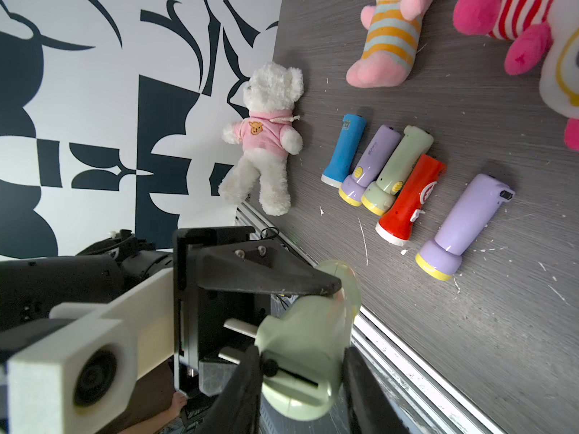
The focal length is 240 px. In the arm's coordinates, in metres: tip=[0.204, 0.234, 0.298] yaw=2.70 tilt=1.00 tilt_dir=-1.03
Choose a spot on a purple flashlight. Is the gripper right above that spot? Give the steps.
Purple flashlight: pixel (440, 259)
Spot straight below the gripper: (342, 344)
Error right in the picture ~ -0.059 m (measured in the arm's xy plane; from this camera angle, the point appears right of the landing spot)
Error up in the picture ~ 0.012 m
Picture right, in the arm's axes = (cos(yaw), sin(yaw)) = (cos(2.70), sin(2.70)) = (-0.904, 0.427)
Picture up, in the arm's axes = (-sin(yaw), cos(yaw)) = (-0.427, -0.904)
Move = error right * picture right + error up * picture up = -0.059 * (-0.904, 0.427) + 0.012 * (-0.427, -0.904) = (0.048, -0.036) m
New position = tip + move = (0.204, 0.234) + (0.048, -0.036) = (0.252, 0.198) m
Distance to move = sqrt(0.048**2 + (-0.036)**2) = 0.060 m
Lined up (within 0.02 m)? 0.060 >= 0.02, so no
